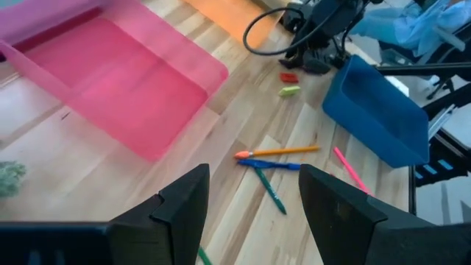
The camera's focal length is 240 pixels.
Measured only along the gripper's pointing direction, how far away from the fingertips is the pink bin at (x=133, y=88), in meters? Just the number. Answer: 0.280
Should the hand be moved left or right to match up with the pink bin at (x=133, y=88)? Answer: left
